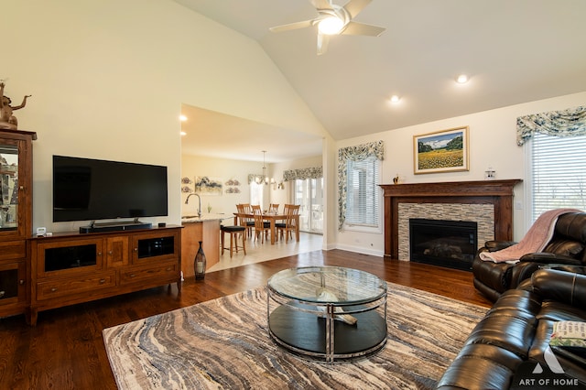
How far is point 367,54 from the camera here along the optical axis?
4.07 m

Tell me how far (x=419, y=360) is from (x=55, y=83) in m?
4.35

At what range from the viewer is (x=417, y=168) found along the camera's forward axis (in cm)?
505

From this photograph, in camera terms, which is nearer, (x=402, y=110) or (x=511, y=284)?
(x=511, y=284)

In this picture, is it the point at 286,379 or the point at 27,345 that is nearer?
the point at 286,379

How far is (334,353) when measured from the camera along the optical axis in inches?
72.9

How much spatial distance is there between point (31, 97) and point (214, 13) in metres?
2.55

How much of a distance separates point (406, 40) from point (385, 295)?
341cm

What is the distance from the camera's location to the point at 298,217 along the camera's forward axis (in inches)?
294

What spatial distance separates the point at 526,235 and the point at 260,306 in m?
3.23

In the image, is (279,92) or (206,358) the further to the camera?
(279,92)

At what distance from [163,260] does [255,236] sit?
4.38 m

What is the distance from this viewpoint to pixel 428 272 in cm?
429

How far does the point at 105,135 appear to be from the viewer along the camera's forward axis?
3.25 m

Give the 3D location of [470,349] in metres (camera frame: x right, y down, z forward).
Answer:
(0.85, 0.74, 1.29)

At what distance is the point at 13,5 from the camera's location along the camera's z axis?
2.74 meters

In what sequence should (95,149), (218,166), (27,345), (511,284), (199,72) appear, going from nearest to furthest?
(27,345), (511,284), (95,149), (199,72), (218,166)

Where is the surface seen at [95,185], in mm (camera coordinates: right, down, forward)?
(-2180, -106, 2980)

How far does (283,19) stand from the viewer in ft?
13.0

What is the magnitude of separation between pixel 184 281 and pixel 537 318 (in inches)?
149

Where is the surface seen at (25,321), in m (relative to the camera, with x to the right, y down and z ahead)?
(-2.54, 1.20, 2.56)

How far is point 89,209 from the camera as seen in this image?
2.94 metres

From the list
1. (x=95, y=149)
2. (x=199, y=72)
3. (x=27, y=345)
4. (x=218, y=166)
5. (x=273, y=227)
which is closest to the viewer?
(x=27, y=345)
